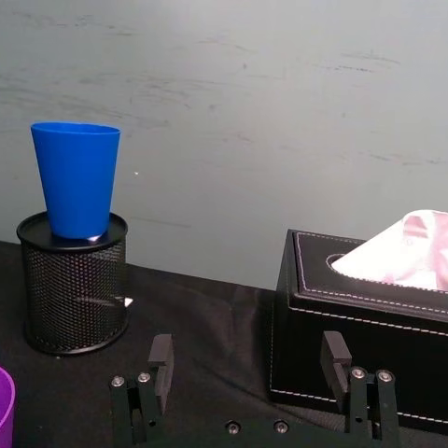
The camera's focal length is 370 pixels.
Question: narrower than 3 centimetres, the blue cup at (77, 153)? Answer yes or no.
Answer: No.

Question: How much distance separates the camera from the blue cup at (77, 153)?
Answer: Approx. 250 millimetres.

